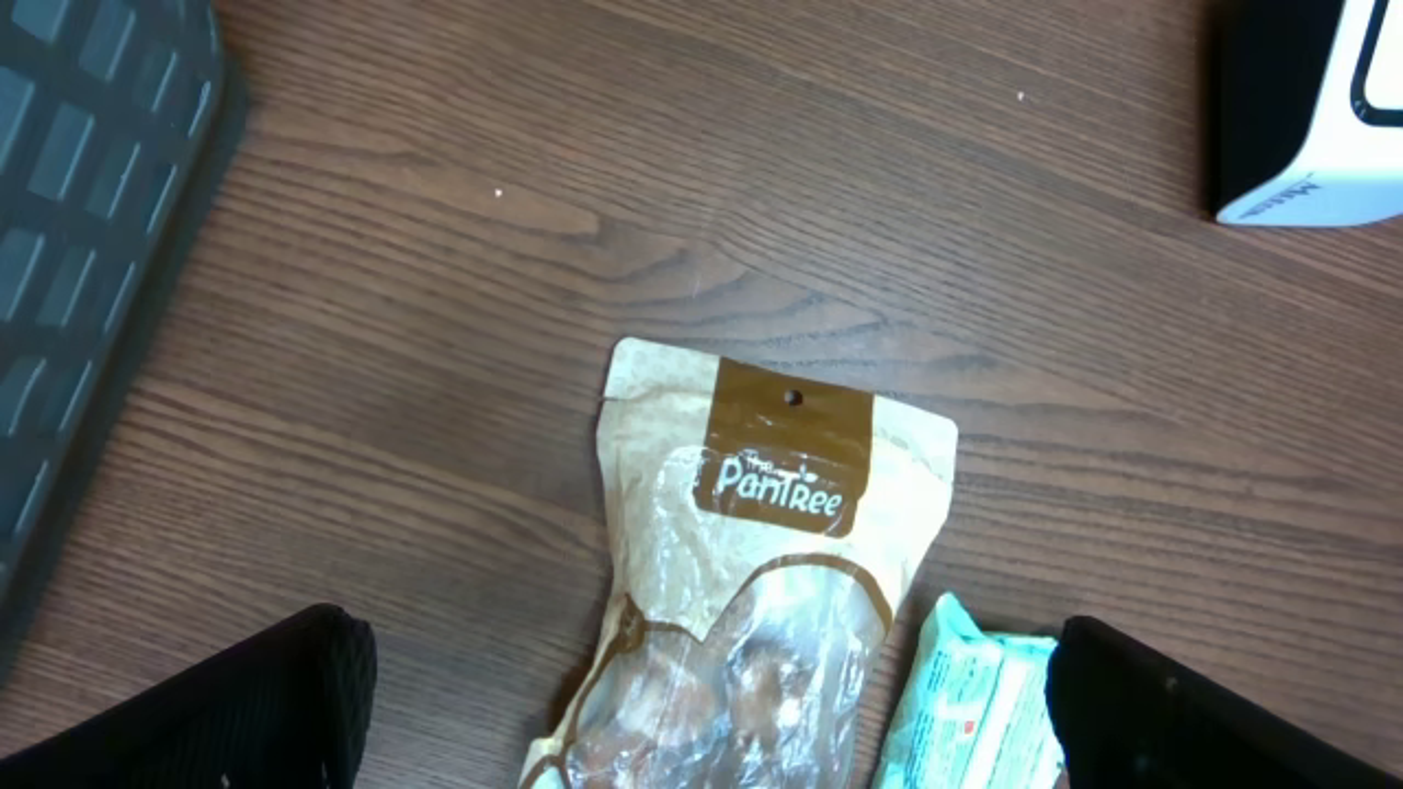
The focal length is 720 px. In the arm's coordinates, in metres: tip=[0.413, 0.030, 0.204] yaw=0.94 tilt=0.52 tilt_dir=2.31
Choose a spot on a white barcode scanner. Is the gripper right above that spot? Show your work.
White barcode scanner: at (1307, 51)
Going straight down, the gripper lands at: (646, 506)
Offset right in the image ≈ 0.256 m
Offset up in the image ≈ 0.182 m
Image right, in the arm's axes = (cos(yaw), sin(yaw)) = (cos(0.94), sin(0.94)) = (0.590, 0.808)
Image up, in the arm's axes = (-sin(yaw), cos(yaw)) = (-0.808, 0.590)
Move = offset right × image right + offset up × image up = 0.256 × (0.590, 0.808) + 0.182 × (-0.808, 0.590) = (0.004, 0.314) m
New position = tip + move = (0.413, 0.030) + (0.004, 0.314) = (0.417, 0.344) m
Distance to move = √(0.004² + 0.314²) = 0.314 m
Lined up (within 0.02 m)? 0.314 ≥ 0.02, so no
